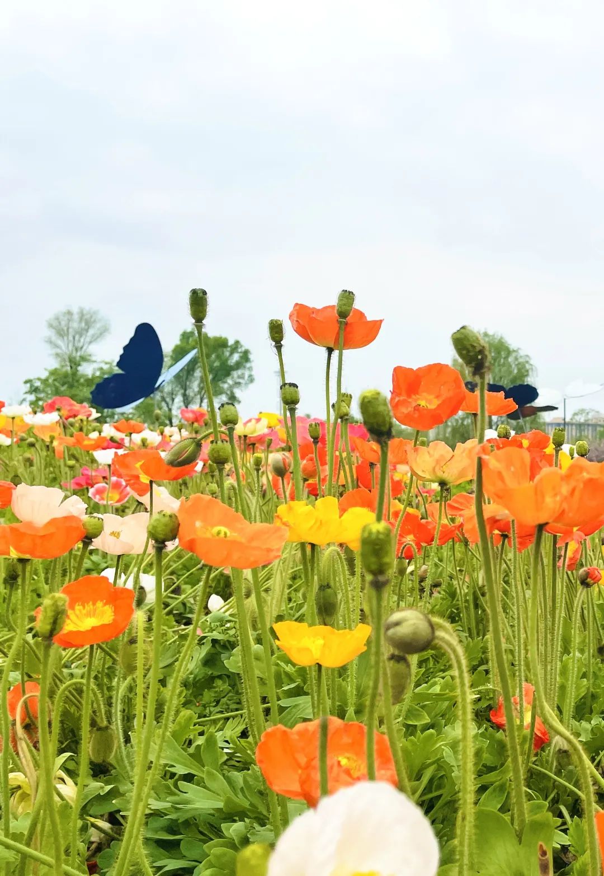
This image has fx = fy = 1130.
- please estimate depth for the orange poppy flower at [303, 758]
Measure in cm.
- 57.4 cm
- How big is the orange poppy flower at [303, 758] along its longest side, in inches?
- 2.7 in
